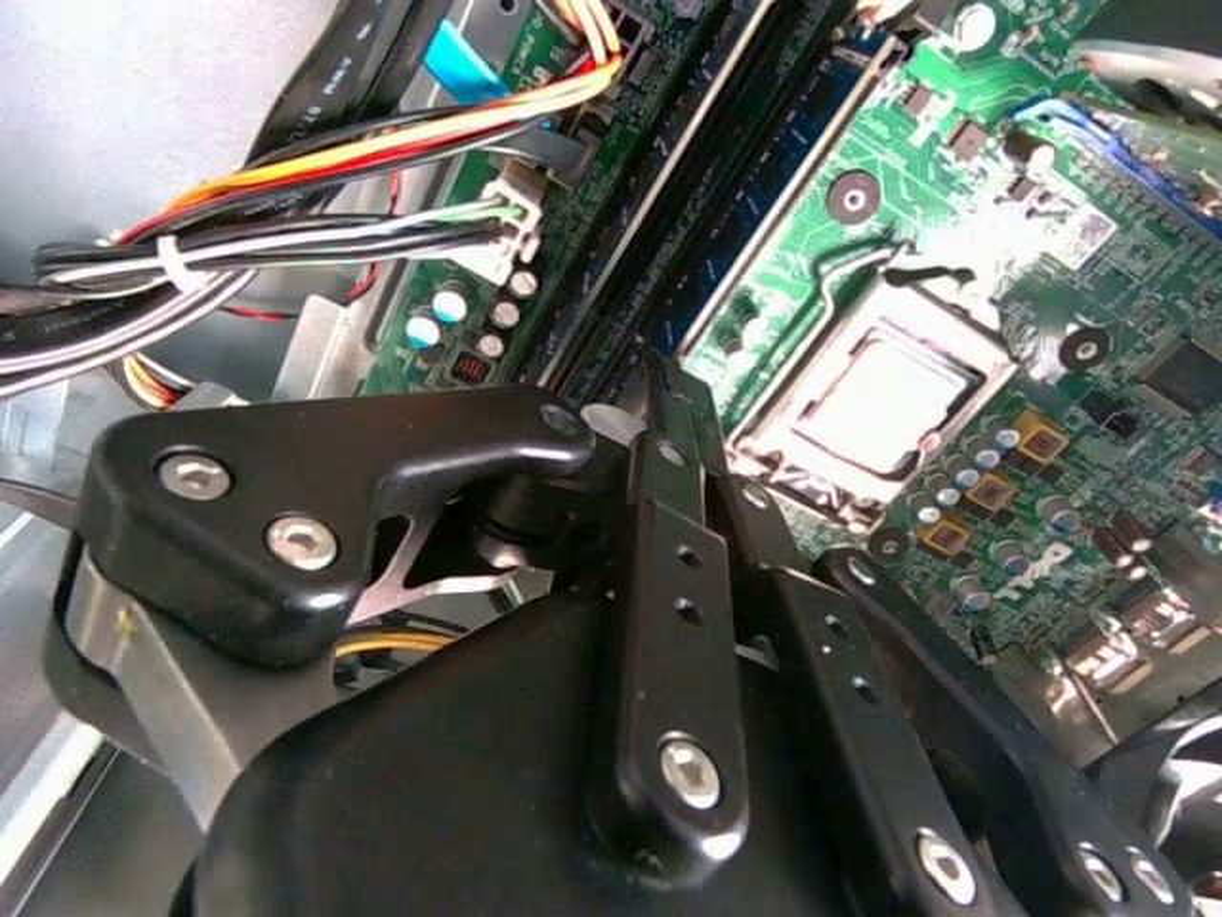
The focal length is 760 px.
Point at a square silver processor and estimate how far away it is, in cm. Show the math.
Pixel: (867, 405)
Opposite edges: (786, 496), (957, 308)
Apparent size = sqrt((957 - 786)**2 + (496 - 308)**2) = 254 px
Real size ~ 6.5 cm
Distance = focal length * real size / apparent size = 760 * 6.5 / 254 = 19.4 cm
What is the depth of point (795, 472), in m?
0.206
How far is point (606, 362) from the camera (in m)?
0.180
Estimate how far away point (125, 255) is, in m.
0.119
